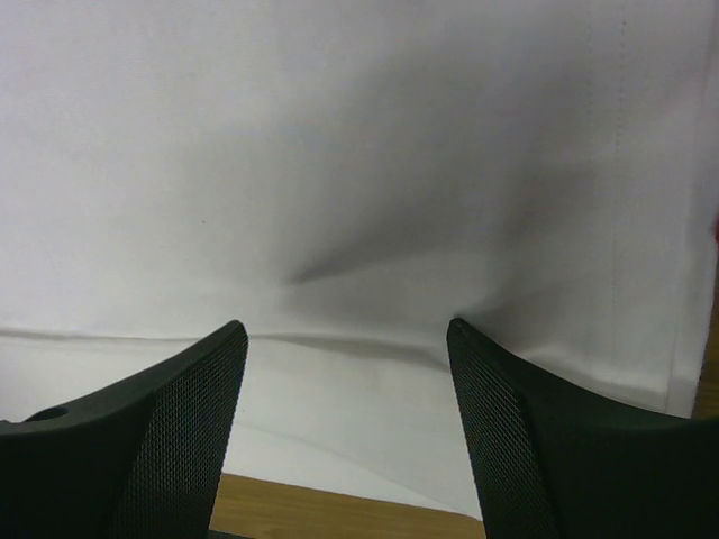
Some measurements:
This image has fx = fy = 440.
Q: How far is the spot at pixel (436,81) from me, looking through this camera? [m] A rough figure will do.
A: 0.10
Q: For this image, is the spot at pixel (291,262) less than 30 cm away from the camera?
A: yes
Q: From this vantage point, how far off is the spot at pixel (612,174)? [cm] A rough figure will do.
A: 10
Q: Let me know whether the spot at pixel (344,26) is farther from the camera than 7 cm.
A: yes
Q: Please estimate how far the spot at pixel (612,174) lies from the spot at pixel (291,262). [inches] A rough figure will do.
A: 4
